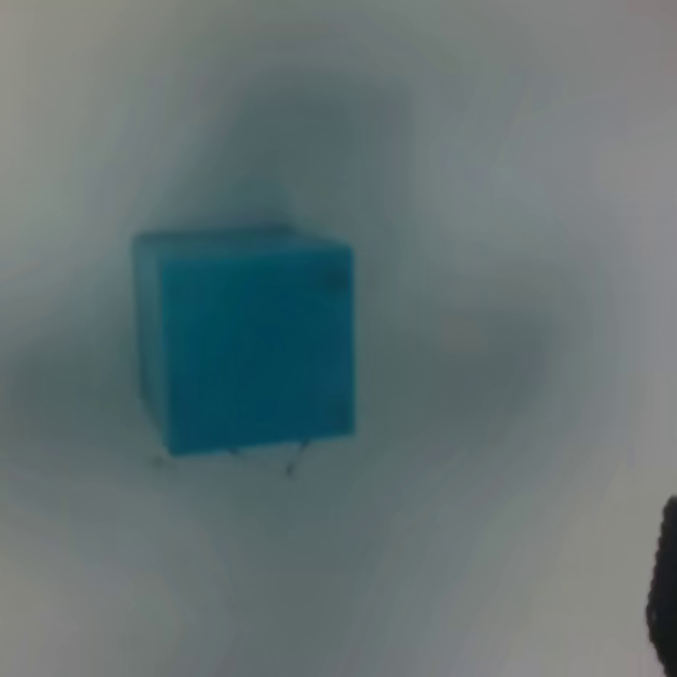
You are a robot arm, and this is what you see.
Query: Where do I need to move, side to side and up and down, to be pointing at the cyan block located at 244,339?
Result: left 3 mm, up 6 mm
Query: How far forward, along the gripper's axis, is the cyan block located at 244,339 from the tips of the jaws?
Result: about 57 mm
